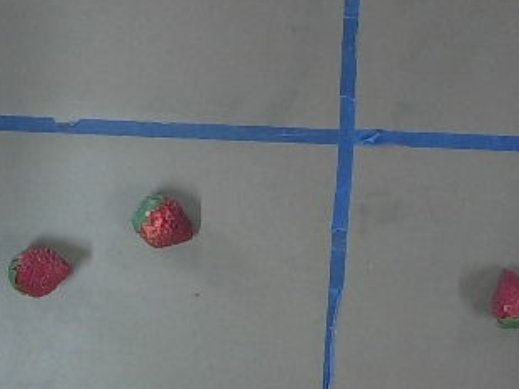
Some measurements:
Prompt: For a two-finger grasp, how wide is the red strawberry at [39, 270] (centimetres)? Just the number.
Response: 3.4

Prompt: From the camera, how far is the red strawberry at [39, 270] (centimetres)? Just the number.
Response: 48.4

